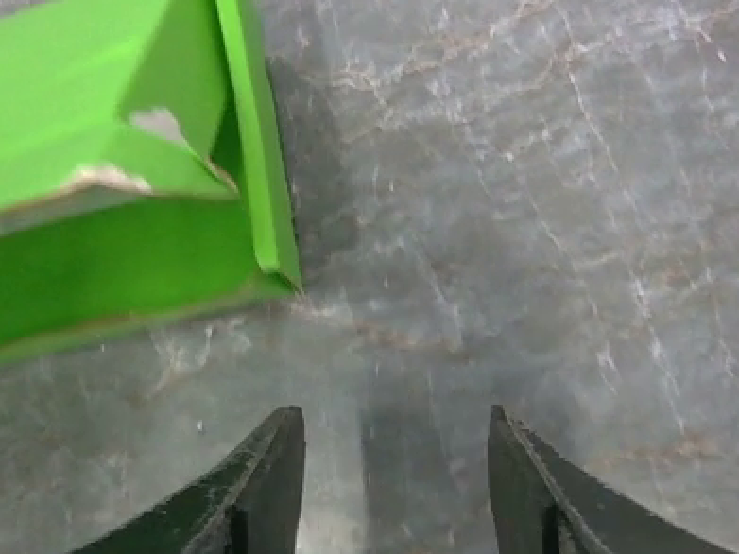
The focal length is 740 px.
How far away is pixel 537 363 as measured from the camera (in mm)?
176

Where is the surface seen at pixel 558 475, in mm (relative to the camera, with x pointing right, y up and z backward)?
(28, -29, -104)

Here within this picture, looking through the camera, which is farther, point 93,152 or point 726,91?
point 726,91

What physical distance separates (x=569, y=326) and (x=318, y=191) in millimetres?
74

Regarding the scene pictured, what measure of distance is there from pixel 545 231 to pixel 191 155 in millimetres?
87

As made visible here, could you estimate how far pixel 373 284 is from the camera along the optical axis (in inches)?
7.43

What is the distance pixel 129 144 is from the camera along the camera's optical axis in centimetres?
13.3

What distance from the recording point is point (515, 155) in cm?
19.1

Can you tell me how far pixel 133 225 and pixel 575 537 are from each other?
0.506ft

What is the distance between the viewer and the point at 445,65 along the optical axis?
0.662 feet

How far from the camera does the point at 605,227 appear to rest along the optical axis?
0.182 m

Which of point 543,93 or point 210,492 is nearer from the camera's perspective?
point 210,492

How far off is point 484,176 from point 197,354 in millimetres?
87

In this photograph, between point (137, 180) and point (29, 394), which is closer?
point (137, 180)

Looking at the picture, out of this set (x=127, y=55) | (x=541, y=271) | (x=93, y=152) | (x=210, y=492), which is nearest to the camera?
(x=210, y=492)

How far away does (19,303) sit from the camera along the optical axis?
0.201 meters

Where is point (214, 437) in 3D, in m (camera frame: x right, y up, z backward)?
(-0.039, -0.041, -0.185)

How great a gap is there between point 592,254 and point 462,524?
7.3 centimetres

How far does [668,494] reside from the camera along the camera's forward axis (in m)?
0.162

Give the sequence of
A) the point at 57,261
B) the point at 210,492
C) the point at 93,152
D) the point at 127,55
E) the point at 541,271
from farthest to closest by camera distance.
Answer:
1. the point at 57,261
2. the point at 541,271
3. the point at 127,55
4. the point at 93,152
5. the point at 210,492

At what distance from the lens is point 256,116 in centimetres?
17.4

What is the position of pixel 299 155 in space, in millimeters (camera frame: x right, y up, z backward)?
(-18, 32, -202)

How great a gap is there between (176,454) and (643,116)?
146mm
